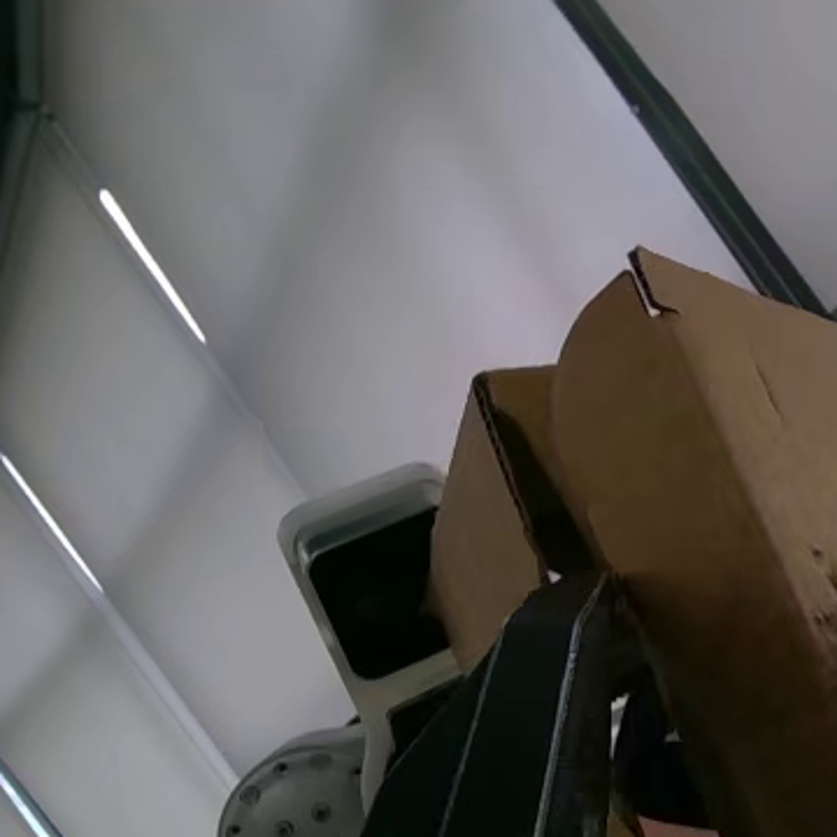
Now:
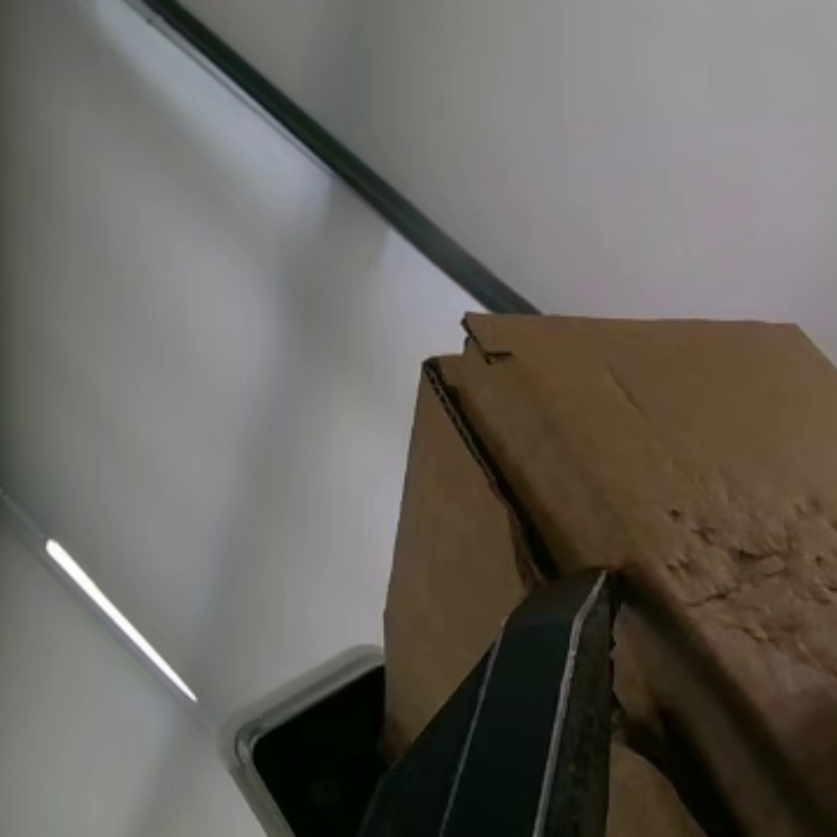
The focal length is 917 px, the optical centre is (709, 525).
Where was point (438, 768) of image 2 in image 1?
on the gripper
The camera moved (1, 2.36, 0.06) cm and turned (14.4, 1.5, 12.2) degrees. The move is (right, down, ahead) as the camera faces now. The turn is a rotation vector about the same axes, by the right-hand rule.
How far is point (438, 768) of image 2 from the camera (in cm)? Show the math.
In image 1: it moves with the camera, so can't triangulate
Estimated depth ~ 6.8 cm
